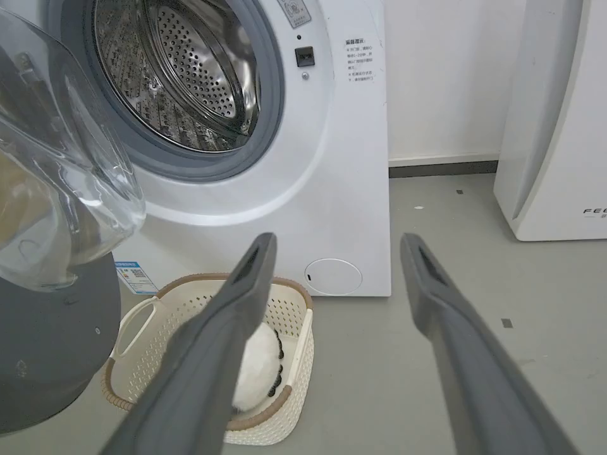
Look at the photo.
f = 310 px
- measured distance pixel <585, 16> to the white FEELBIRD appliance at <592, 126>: 0.178 m
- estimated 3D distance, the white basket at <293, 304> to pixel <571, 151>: 0.573 m
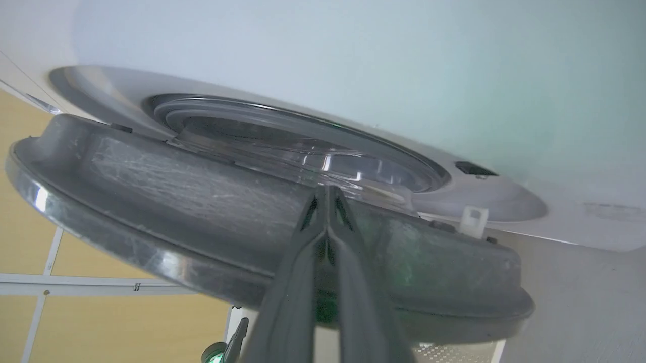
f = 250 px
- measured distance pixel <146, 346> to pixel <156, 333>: 0.049 m
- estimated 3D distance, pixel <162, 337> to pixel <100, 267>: 0.328 m
